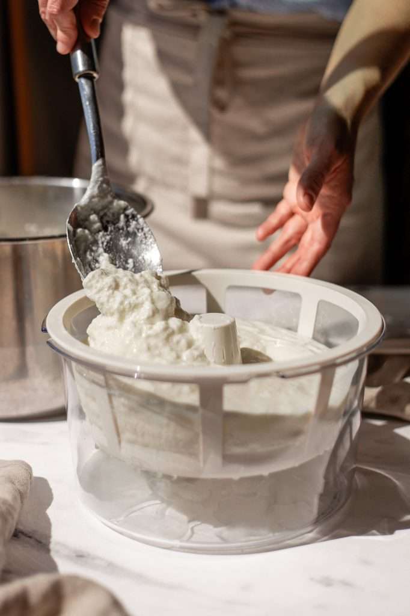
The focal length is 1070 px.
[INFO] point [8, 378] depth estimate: 843 mm
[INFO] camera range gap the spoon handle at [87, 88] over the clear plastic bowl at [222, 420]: 181 mm
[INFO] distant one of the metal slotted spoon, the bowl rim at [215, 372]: the metal slotted spoon
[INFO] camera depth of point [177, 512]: 719 mm
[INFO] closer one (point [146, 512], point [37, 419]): point [146, 512]
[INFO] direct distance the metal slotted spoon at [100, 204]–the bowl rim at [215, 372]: 230 mm
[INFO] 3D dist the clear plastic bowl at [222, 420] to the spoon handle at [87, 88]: 323 mm
